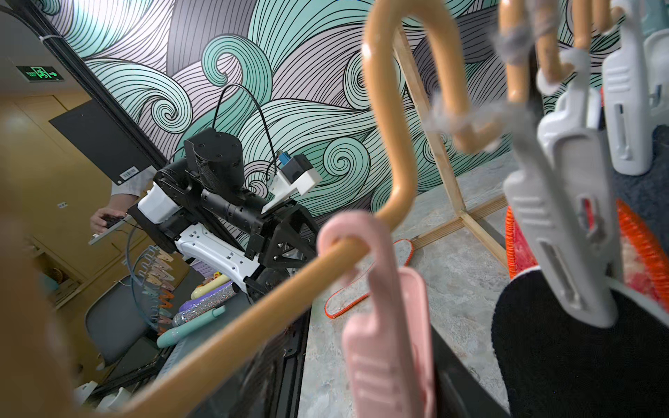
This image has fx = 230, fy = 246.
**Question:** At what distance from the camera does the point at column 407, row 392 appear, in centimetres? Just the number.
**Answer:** 6.3

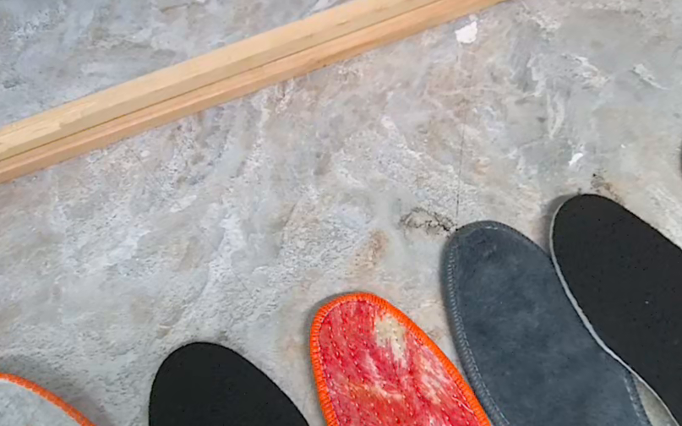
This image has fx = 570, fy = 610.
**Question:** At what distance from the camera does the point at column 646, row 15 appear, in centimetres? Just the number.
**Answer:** 39.9

